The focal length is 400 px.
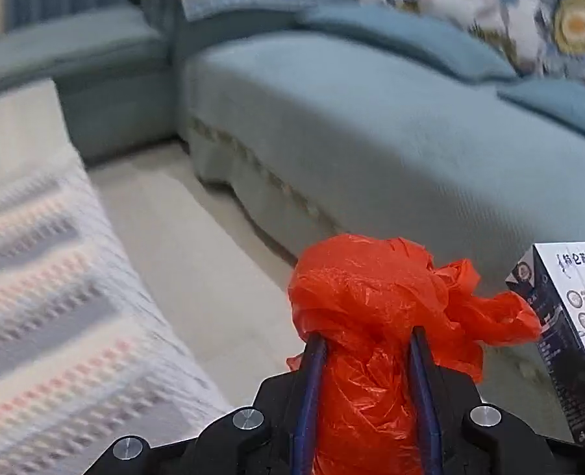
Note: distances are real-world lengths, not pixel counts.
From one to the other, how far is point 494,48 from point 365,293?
107.2cm

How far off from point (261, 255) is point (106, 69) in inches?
30.04

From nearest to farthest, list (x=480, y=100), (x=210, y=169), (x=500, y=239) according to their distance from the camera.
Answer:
1. (x=500, y=239)
2. (x=480, y=100)
3. (x=210, y=169)

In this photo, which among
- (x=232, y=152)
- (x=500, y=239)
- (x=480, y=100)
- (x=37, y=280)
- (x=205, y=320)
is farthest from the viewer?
(x=232, y=152)

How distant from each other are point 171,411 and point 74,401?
77 millimetres

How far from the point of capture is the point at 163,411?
24.5 centimetres

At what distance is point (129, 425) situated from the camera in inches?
9.23

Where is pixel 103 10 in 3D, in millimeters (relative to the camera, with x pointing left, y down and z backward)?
(988, -1095, -1584)

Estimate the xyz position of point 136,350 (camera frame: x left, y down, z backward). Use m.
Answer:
(0.123, 0.084, -0.282)

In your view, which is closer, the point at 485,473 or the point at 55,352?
the point at 485,473

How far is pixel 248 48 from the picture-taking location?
0.959 meters

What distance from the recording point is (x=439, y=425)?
0.235 ft

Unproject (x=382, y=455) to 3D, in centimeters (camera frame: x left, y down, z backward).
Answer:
(-2.3, 6.0, -9.7)

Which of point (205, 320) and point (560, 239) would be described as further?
point (205, 320)

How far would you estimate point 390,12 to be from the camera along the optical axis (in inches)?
39.66

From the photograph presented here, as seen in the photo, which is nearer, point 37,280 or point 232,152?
point 37,280

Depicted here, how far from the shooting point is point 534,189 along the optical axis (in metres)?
0.494

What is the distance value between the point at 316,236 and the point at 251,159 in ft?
0.856

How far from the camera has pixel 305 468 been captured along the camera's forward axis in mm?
71

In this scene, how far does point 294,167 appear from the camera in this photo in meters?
0.802

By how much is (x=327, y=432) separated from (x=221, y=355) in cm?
69.7

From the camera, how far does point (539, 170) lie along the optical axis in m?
0.528

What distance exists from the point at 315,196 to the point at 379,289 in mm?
664
